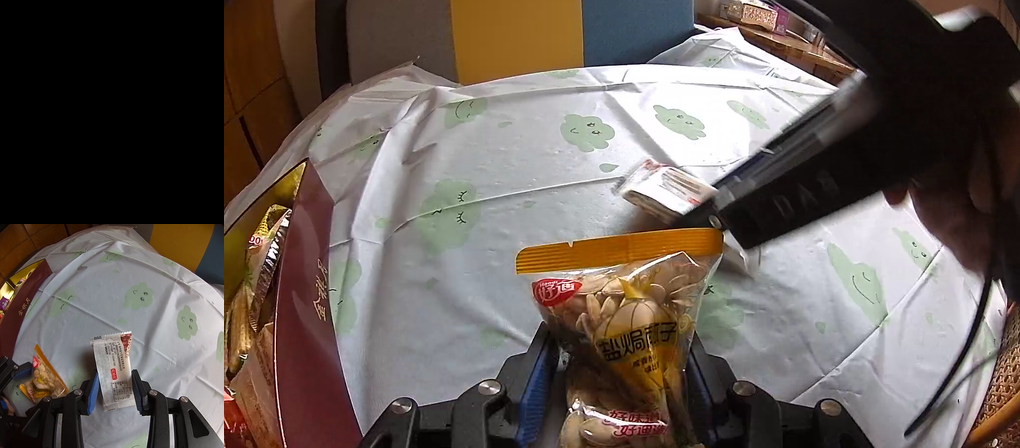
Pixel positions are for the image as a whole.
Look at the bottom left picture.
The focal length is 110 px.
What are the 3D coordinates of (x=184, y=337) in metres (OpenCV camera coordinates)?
(0.112, 0.000, 0.136)

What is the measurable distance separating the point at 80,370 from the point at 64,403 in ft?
0.228

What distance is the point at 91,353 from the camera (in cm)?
13.7

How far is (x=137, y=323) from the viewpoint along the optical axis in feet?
0.483

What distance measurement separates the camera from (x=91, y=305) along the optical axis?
16.1cm

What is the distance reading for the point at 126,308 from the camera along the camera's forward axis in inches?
6.14

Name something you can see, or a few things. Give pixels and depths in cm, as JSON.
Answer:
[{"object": "white snack packet", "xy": [114, 367], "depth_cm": 10.8}, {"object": "white tablecloth", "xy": [150, 310], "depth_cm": 15.3}]

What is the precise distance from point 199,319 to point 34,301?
33.9 centimetres

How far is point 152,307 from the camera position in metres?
0.154

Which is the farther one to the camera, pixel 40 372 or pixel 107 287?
pixel 107 287

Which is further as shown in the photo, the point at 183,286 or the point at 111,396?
the point at 183,286

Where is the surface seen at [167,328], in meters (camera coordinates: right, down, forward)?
(0.082, -0.012, 0.142)

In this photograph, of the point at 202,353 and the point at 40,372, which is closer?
the point at 40,372

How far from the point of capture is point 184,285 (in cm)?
16.8

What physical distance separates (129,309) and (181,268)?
8.30 inches

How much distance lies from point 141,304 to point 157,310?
0.084 feet

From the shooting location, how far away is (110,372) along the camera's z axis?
0.353 ft

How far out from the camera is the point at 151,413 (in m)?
0.060
